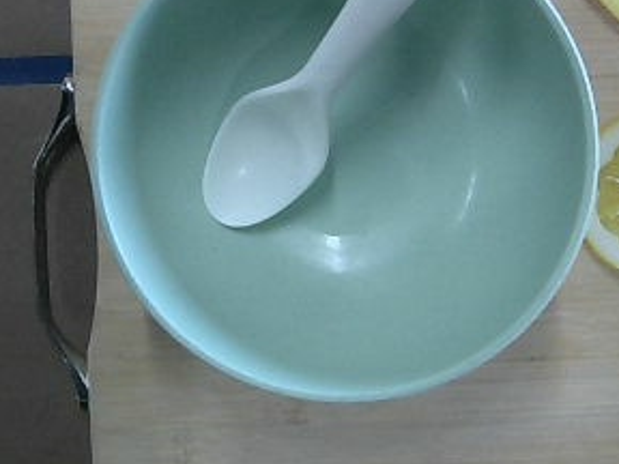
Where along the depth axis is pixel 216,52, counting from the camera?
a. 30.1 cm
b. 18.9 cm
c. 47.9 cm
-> a
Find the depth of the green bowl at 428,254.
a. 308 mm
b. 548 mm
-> a
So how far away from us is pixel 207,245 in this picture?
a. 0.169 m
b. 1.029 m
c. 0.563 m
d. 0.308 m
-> d
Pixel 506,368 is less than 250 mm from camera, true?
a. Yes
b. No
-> b
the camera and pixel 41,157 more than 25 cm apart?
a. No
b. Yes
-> b
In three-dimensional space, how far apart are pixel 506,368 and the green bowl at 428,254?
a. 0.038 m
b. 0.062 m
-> b
